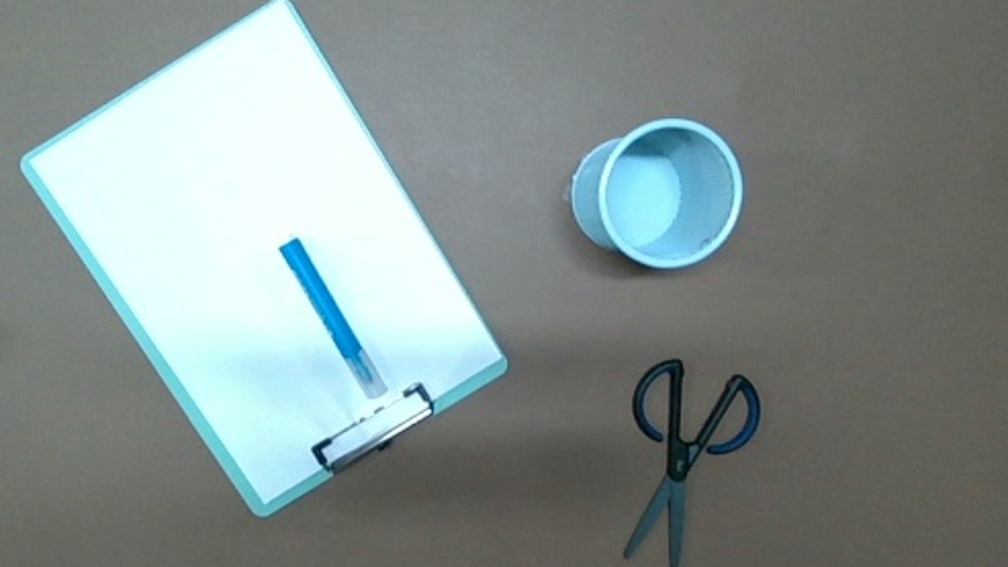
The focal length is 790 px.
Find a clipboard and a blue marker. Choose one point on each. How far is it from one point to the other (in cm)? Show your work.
Clipboard: pixel (238, 152), depth ~ 56.0 cm
Blue marker: pixel (364, 371), depth ~ 57.7 cm
Offset across the image ~ 17.9 cm
Depth offset = 57.7 - 56.0 = 1.7 cm
Total distance = sqrt(offset across the image**2 + depth offset**2) = sqrt(17.9**2 + 1.7**2) = 18.0 cm
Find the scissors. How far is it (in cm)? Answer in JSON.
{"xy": [683, 453], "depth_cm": 60.4}
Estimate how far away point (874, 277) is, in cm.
59.8
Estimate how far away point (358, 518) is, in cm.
59.9
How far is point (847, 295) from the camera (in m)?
0.60
